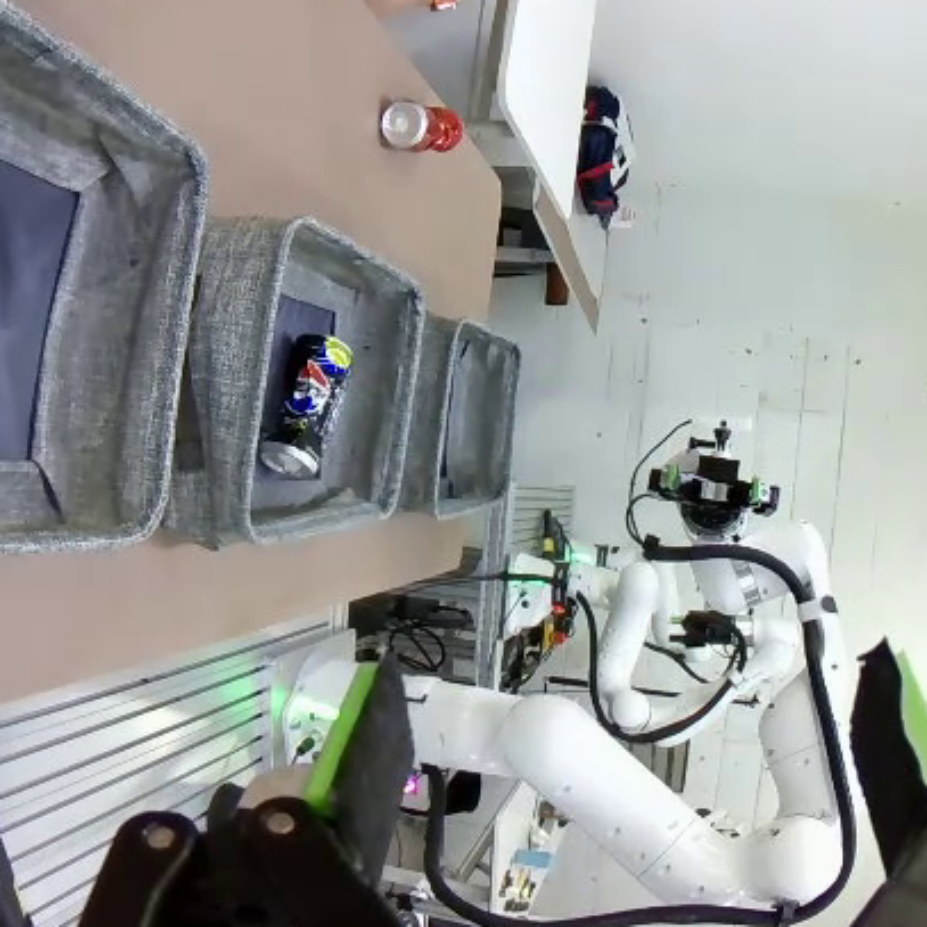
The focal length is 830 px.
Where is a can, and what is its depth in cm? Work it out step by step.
Position in the image: (320, 361)
Opposite edges: (284, 476), (328, 337)
Span in the image = sqrt((328 - 284)**2 + (476 - 337)**2) = 146 px
Physical span ~ 12.0 cm
Depth = focal length * physical span / span in the image = 830 * 12.0 / 146 = 68.2 cm
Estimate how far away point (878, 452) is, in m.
3.47
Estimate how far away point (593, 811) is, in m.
0.90
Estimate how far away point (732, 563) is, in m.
1.09
